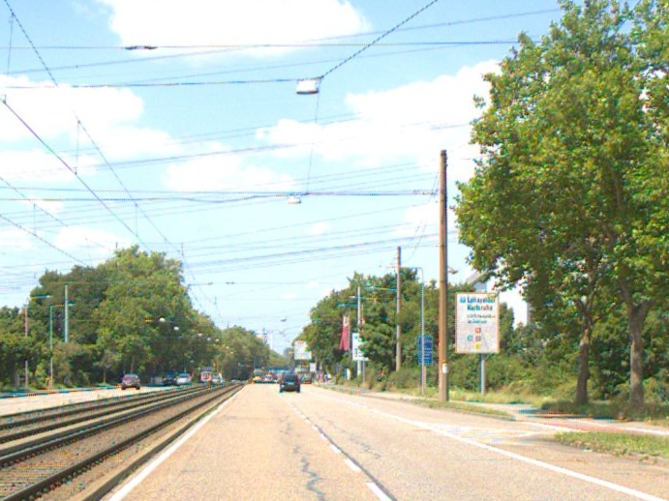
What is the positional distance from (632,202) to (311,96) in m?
12.9

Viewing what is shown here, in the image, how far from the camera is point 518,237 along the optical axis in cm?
6011

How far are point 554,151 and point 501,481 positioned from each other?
27774 mm

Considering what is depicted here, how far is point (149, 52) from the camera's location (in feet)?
70.4

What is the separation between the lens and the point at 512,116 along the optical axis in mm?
53080

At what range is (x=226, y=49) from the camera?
70.2 ft

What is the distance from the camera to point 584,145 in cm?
4911

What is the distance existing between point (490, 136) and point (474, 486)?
32.5 m

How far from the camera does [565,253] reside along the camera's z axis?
67.2m

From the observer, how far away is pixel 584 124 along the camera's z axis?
49.2 metres

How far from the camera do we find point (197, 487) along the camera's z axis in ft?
68.1

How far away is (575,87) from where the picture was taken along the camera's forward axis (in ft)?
161

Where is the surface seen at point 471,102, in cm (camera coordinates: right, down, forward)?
(487, -504, 5651)

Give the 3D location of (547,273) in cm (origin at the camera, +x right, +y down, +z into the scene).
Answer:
(844, 88, 6209)

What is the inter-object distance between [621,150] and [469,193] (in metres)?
5.59

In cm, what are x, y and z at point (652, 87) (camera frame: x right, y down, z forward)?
(1042, -507, 5196)
